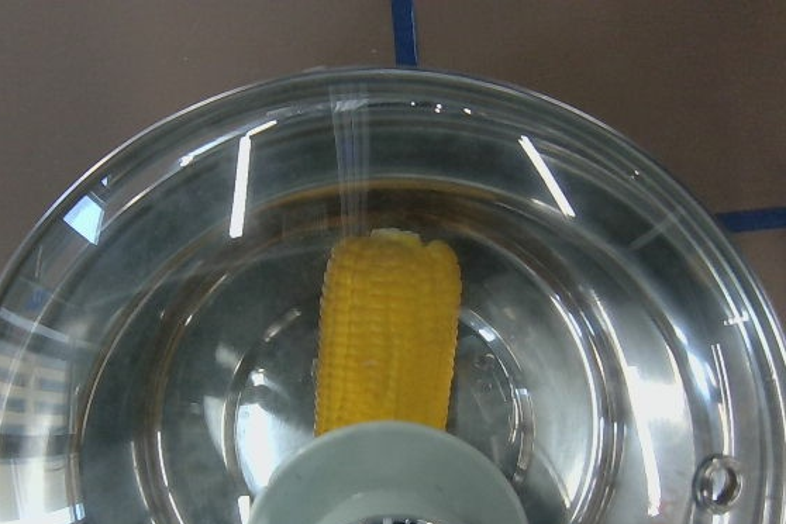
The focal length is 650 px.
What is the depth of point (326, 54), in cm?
30.1
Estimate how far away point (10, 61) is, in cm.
30.3
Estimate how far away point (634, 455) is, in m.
0.247
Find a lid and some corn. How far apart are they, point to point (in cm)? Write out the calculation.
Lid: pixel (133, 400), depth ~ 22.9 cm
Corn: pixel (389, 306), depth ~ 22.1 cm
Difference across the image ~ 9.5 cm
Depth difference = 22.9 - 22.1 = 0.8 cm
Distance = sqrt(difference across the image**2 + depth difference**2) = sqrt(9.5**2 + 0.8**2) = 9.5 cm
